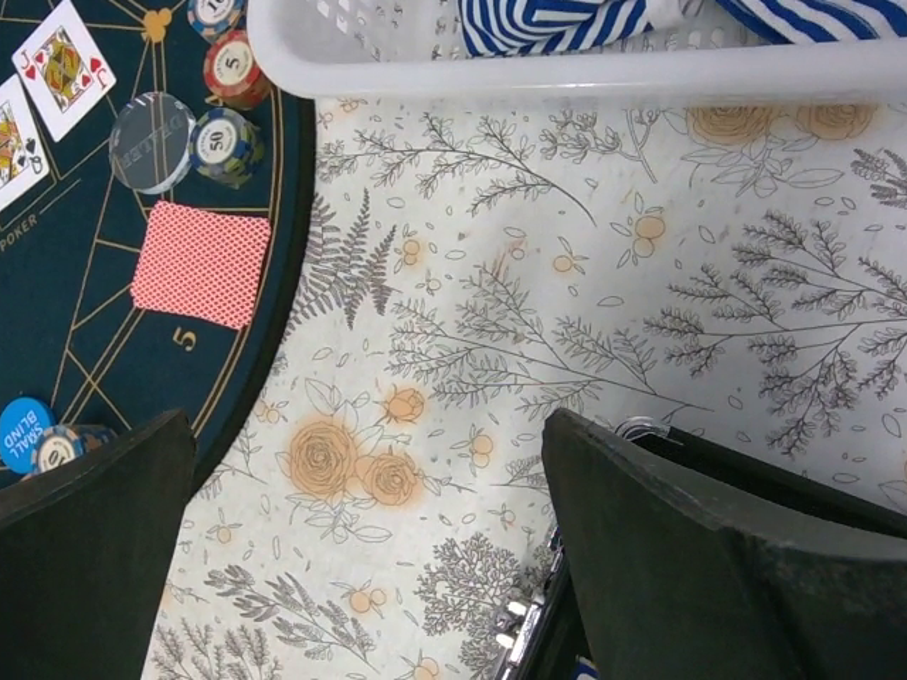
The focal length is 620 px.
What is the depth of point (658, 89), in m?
0.207
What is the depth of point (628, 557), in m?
0.100
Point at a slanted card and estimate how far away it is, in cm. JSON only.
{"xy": [65, 74], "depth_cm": 42.2}
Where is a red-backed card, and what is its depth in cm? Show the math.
Location: (203, 247)
Endpoints: (189, 315), (211, 213)
Span in the image = √((211 - 189)² + (315 - 213)²) = 104 px
True span ≈ 6.3 cm
Depth = focal length · true span / span in the image = 620 · 6.3 / 104 = 37.6 cm
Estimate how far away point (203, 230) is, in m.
0.370
